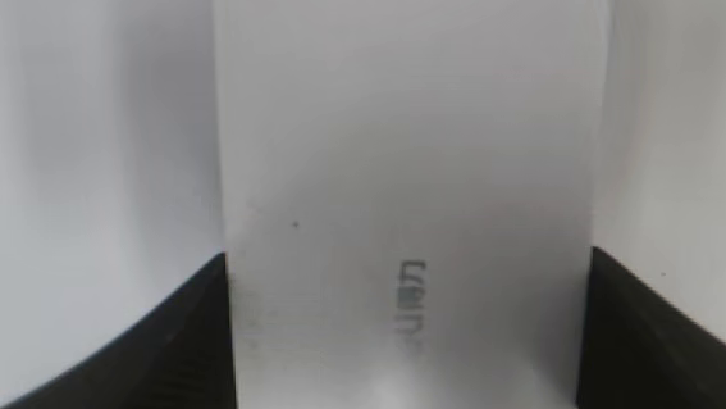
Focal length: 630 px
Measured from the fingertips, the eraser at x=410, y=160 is 1.4 inches away.
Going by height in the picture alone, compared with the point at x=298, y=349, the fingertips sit higher.
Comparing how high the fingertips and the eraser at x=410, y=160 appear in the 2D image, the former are lower.
